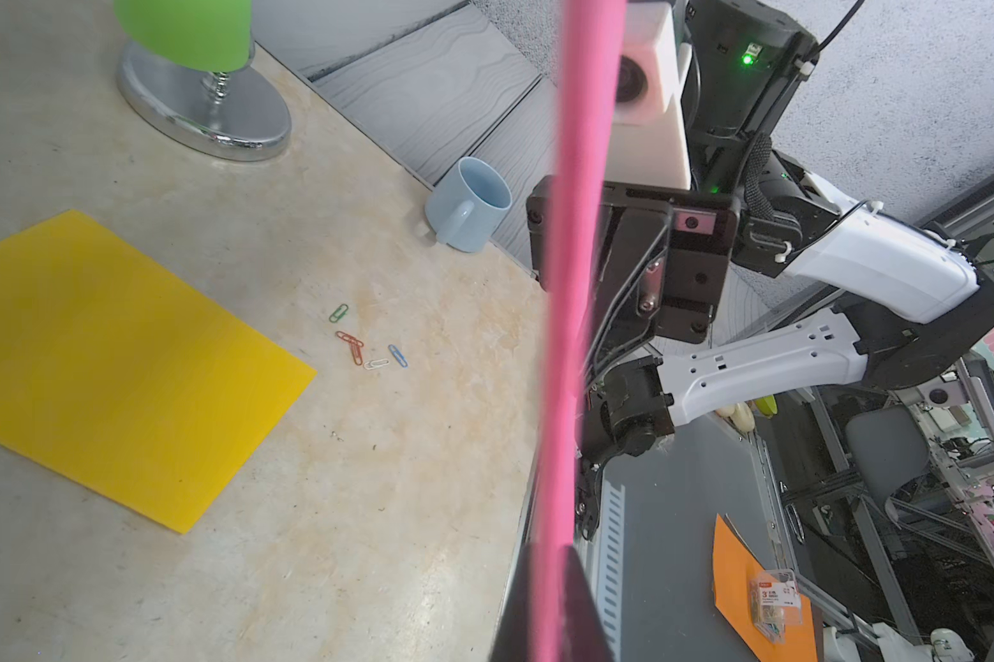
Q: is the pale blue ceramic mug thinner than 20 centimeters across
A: Yes
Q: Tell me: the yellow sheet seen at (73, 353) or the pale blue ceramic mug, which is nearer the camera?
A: Looks like the yellow sheet.
